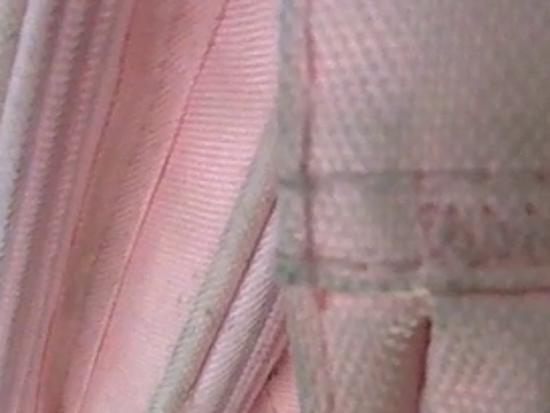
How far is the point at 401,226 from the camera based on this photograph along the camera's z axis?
0.055 m

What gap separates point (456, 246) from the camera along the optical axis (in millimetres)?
54

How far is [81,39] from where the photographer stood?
0.374ft

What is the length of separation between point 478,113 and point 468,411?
2.1 cm

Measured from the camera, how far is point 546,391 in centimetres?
5.3

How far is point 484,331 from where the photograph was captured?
0.054 meters

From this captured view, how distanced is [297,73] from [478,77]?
0.042 feet

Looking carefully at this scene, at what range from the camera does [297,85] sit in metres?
0.058

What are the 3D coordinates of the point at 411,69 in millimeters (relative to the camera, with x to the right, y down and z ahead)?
(9, -9, 54)

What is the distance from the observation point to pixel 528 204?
0.053 m

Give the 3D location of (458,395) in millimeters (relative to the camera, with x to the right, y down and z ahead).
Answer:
(13, 14, 56)

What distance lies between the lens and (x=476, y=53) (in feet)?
0.172

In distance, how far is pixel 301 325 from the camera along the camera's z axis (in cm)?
6.1

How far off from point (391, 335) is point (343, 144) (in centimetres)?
1.4

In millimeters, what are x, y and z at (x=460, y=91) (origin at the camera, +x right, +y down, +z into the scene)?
(12, -8, 53)
